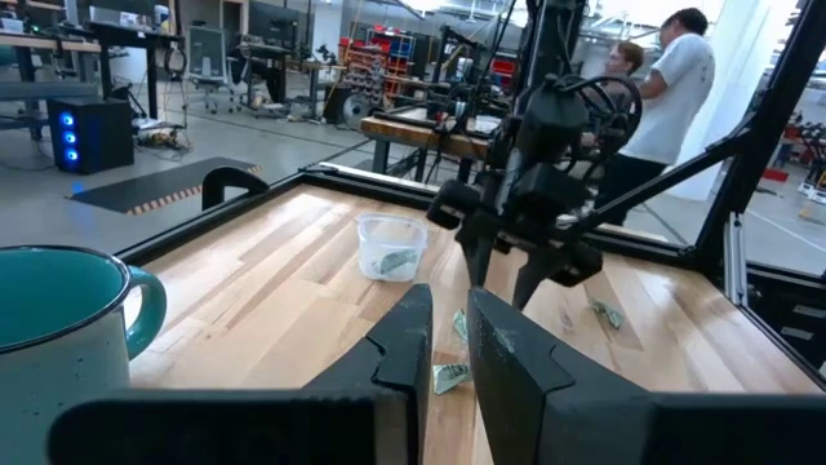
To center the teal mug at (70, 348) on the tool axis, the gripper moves 7.4 in left and 2.8 in down.
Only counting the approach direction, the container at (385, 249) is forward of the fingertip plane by 13.9 in.
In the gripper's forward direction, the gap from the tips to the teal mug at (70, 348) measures 3.2 in.
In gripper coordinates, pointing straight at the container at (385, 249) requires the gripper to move down.
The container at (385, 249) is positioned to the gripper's left.
